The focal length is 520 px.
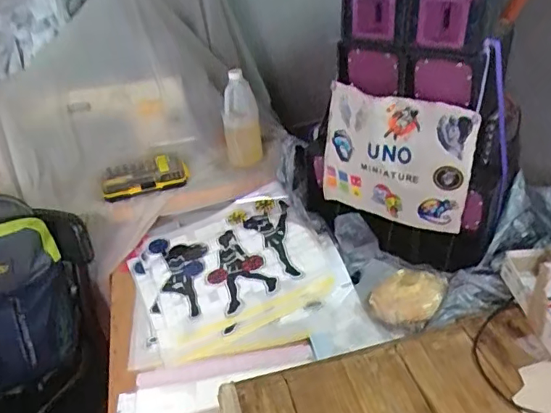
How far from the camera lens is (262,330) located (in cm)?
99.0

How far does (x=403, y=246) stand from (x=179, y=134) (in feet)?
1.971

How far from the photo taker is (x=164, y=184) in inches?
48.29

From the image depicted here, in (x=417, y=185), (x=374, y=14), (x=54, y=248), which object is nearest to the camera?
(x=374, y=14)

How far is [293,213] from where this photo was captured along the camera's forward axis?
1188 millimetres

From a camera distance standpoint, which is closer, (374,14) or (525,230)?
(374,14)

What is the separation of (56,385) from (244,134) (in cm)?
72.6

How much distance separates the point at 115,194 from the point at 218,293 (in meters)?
0.352

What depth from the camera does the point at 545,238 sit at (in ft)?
3.343

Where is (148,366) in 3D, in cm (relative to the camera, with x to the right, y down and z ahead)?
(-23.3, 29.6, 96.3)

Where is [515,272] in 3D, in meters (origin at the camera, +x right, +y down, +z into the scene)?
(0.416, 0.114, 0.906)

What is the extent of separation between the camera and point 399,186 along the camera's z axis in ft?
3.299

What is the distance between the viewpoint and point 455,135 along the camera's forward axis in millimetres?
893

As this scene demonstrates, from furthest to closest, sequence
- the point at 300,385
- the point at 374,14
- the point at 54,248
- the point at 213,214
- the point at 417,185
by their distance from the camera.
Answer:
the point at 213,214
the point at 54,248
the point at 417,185
the point at 374,14
the point at 300,385

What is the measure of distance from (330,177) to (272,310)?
0.300 m

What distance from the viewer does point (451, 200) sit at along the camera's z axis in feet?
3.159

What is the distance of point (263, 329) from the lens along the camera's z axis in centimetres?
99.1

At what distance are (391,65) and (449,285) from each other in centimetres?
41.9

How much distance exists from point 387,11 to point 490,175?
0.340 m

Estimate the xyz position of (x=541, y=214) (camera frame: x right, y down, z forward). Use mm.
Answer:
(542, 17, 1067)

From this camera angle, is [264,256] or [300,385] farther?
[264,256]

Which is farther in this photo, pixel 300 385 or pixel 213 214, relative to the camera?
pixel 213 214

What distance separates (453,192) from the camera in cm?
95.2
